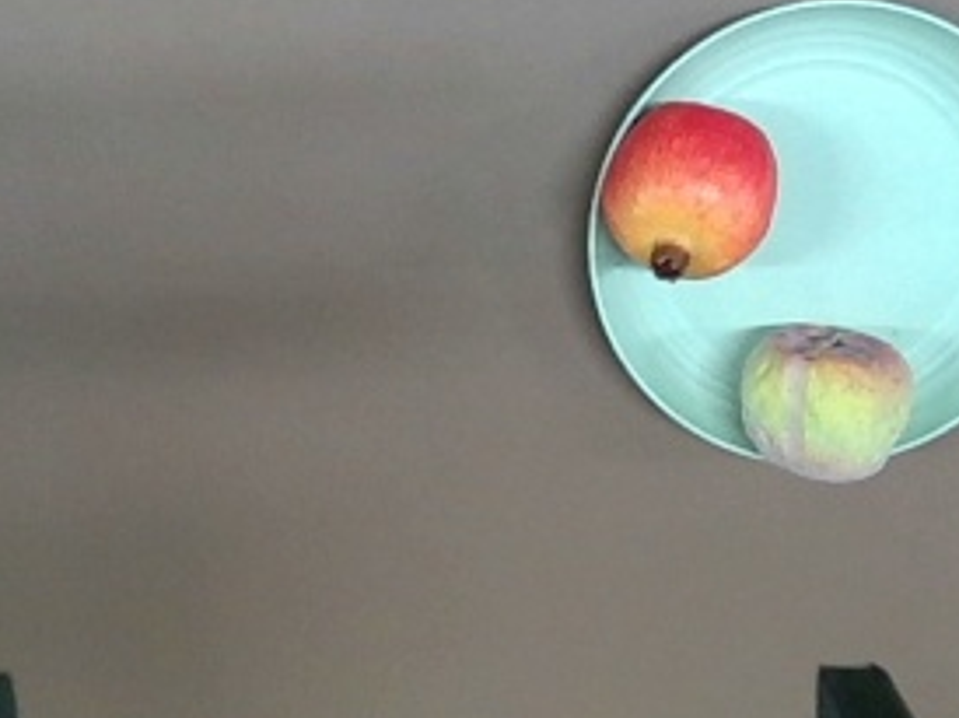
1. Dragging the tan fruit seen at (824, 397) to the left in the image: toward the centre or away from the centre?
Toward the centre.
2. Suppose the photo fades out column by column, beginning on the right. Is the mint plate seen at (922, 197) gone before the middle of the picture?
Yes.
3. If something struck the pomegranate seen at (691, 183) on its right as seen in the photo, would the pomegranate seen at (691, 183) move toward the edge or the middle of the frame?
The middle.
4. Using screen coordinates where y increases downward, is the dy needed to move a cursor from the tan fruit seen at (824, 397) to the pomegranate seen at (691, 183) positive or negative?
Negative.
